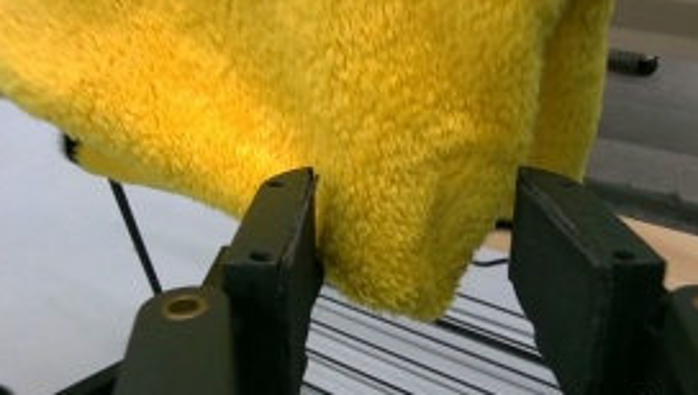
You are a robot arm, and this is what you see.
which farther point (360, 185) or point (293, 342): point (360, 185)
depth to point (445, 344): 33.8 cm
point (250, 250) depth (from camera): 7.5 cm
less depth (point (93, 283) vs point (583, 114)): point (583, 114)
